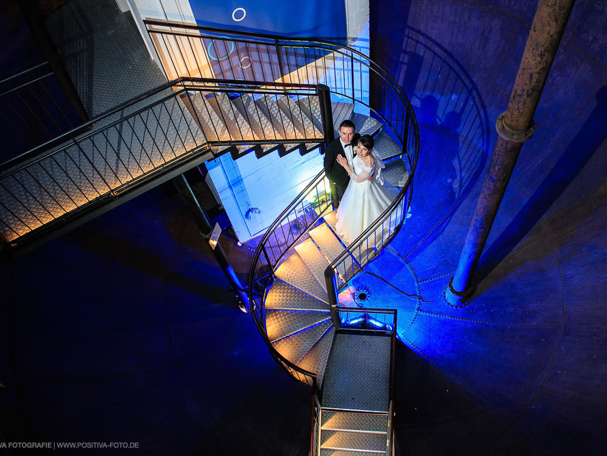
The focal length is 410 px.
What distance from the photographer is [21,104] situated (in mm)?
6290

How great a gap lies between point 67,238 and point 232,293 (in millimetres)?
2872

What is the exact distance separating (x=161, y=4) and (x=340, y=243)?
14.7 ft

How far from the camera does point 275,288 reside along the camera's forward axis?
275 inches

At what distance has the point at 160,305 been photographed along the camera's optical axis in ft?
21.9

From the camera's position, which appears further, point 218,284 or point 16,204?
point 218,284

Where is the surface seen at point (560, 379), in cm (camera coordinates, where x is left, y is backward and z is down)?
(-320, -497, 188)

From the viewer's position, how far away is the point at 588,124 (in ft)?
15.9

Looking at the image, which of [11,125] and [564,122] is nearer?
[564,122]

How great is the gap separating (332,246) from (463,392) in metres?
2.80

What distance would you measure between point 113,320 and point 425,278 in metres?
4.84

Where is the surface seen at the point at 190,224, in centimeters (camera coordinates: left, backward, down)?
(229, -828, -7)

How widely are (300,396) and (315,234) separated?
252cm

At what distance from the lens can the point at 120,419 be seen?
18.0 feet

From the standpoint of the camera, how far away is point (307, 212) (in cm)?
905

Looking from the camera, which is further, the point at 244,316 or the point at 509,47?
the point at 244,316

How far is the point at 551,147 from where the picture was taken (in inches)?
207

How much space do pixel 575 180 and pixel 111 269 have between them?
22.6 feet

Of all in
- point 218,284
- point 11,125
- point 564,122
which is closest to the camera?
point 564,122

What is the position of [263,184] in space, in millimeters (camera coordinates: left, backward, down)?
(801, -8252, -888)

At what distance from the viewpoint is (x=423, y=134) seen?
265 inches

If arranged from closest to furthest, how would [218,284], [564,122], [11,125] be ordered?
1. [564,122]
2. [11,125]
3. [218,284]

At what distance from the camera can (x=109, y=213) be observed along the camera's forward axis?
743 centimetres
